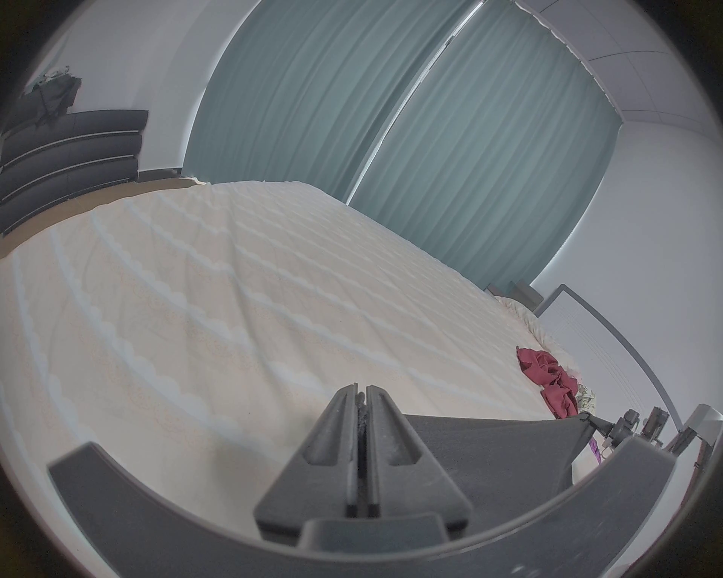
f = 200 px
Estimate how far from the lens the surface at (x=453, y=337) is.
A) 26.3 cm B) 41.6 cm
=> B) 41.6 cm
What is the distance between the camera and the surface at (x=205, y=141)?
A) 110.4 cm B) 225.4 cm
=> A) 110.4 cm
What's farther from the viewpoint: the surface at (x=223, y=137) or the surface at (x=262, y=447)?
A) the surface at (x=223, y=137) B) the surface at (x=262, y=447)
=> A) the surface at (x=223, y=137)
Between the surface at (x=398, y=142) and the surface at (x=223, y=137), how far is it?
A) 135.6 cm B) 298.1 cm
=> A) 135.6 cm
